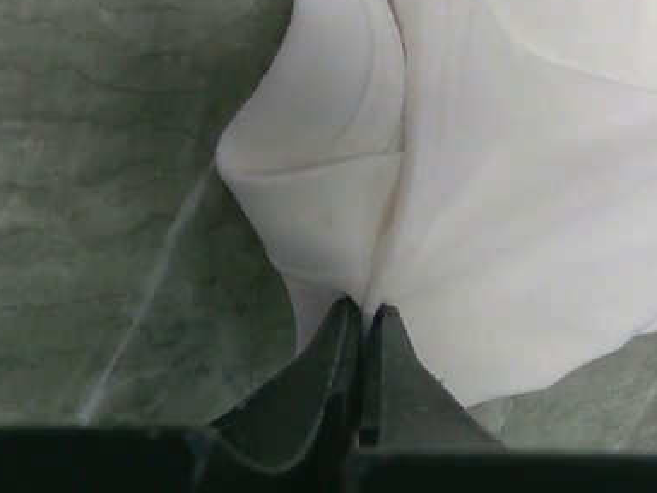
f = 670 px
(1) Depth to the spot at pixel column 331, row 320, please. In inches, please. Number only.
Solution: 5.2
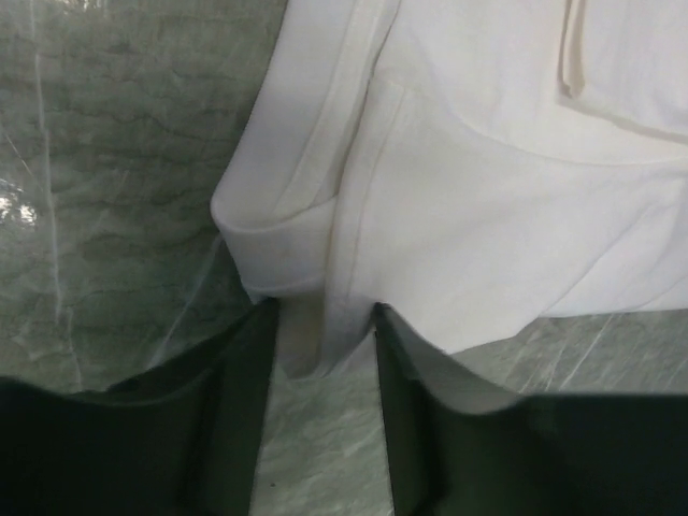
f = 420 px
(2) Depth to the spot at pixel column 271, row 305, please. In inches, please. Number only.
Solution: 5.4
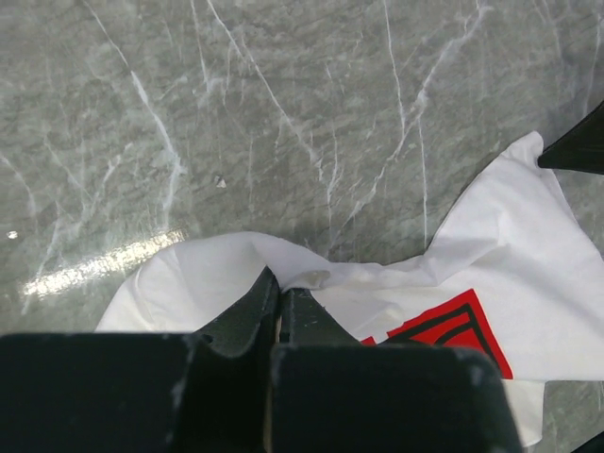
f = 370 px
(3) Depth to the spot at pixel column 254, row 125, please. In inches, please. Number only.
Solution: 14.0
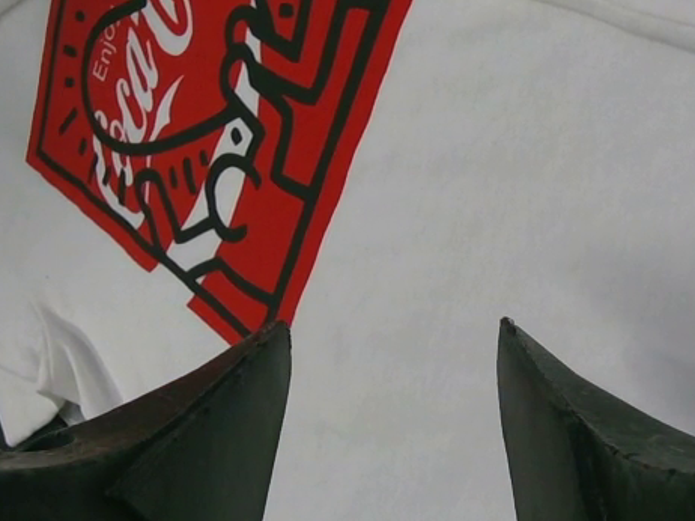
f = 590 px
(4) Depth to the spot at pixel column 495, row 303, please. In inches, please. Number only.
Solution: 8.4
